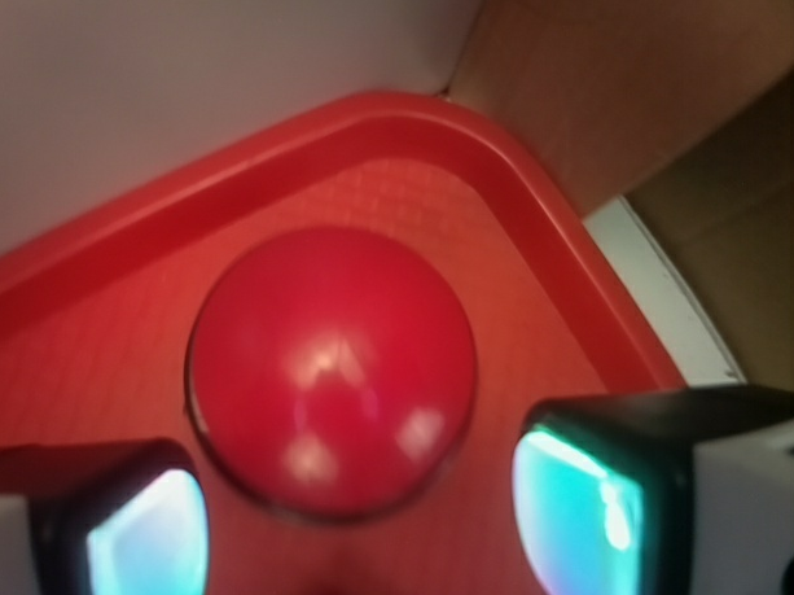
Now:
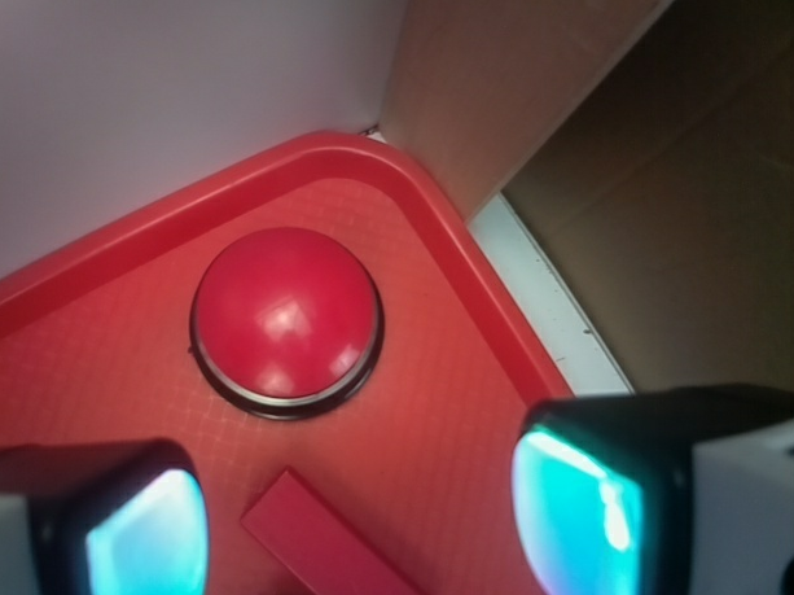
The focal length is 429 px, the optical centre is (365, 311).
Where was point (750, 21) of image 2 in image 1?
out of view
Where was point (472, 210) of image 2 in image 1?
[599, 203]
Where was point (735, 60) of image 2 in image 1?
out of view
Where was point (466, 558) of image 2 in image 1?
out of view
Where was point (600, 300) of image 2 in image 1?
[754, 331]
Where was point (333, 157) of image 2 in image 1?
[393, 127]
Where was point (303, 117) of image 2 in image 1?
[354, 67]
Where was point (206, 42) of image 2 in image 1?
out of view
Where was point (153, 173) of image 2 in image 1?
[134, 141]
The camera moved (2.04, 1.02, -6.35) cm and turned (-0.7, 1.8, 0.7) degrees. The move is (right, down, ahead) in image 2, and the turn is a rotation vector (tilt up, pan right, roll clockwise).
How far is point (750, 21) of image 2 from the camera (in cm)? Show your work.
Same point in image 1: out of view, so can't triangulate
Depth by eye ≈ 10.8 cm
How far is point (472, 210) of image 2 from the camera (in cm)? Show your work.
Same point in image 1: (599, 203)
Lens distortion: small
With the camera's turn undone = (599, 203) rotated by (0.7, -1.8, -0.7) degrees = (581, 196)
Disparity in x = 581 − 472 = 109 px
Pixels from centre = 581 − 365 = 216 px
Depth = (focal length × move right − pixels from centre × move ahead) ÷ disparity = (429 × 2.04 − 216 × (-6.35)) ÷ 109 = (875.16 − (-1371.6)) ÷ 109 = 2246.76 ÷ 109 = 20.6 cm
